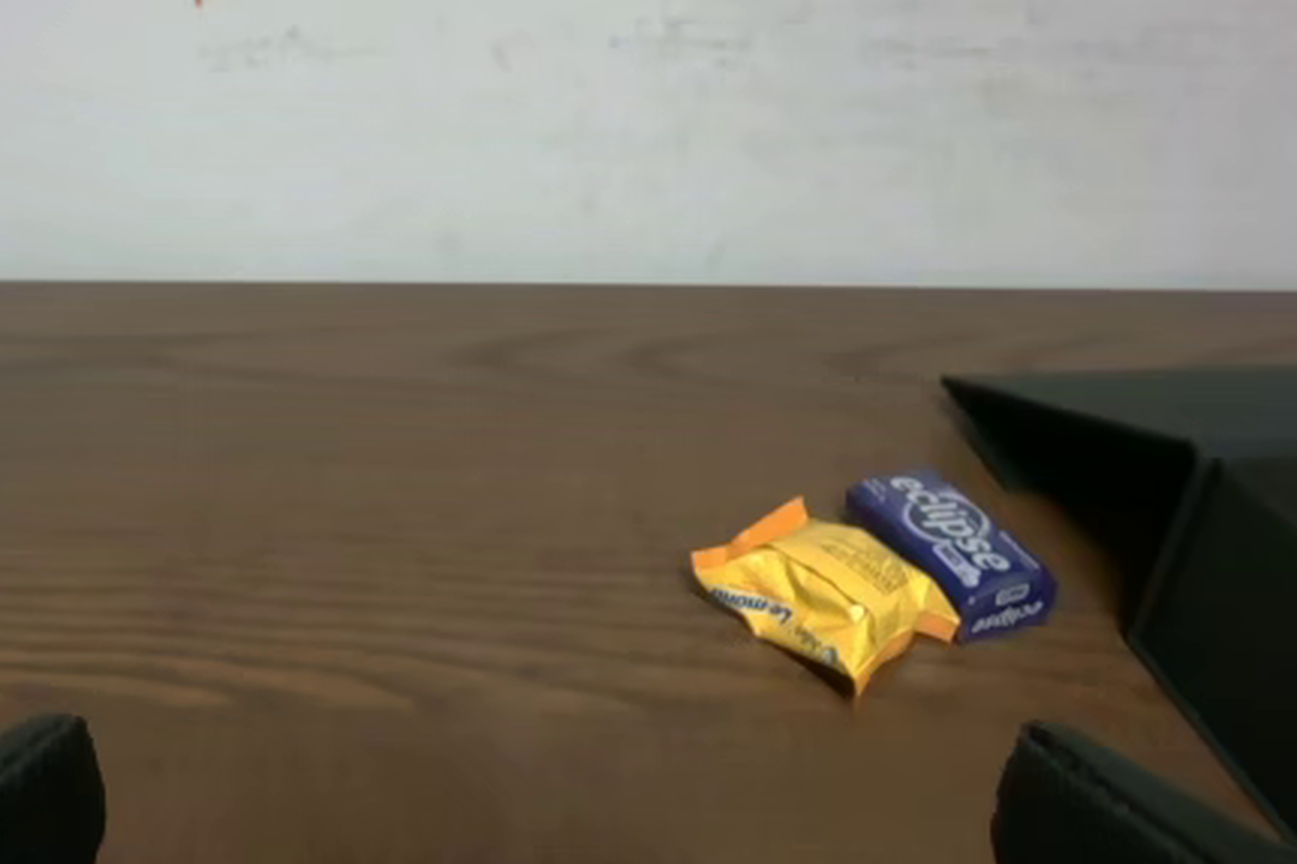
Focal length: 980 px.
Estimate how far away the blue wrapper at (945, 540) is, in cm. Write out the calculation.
Physical span ≈ 7.2 cm
Endpoints: (889, 476), (1020, 625)
Span in the image = √((1020 − 889)² + (625 − 476)²) = 198 px
Distance from the camera = focal length × physical span ÷ span in the image = 980 × 7.2 ÷ 198 = 35.6 cm
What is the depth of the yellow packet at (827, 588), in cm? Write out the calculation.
Physical span ≈ 5.0 cm
Endpoints: (785, 646), (867, 535)
Span in the image = √((867 − 785)² + (646 − 535)²) = 138 px
Distance from the camera = focal length × physical span ÷ span in the image = 980 × 5.0 ÷ 138 = 35.5 cm
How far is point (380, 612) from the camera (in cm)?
35.7
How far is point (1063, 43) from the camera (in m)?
0.54
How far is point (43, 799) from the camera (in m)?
0.09
